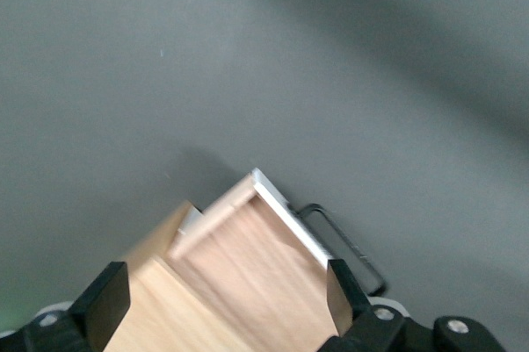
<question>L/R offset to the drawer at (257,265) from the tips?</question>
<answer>right: 0.019 m</answer>
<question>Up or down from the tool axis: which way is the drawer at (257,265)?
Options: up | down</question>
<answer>down</answer>
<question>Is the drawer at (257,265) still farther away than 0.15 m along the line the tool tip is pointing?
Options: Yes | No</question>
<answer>Yes</answer>
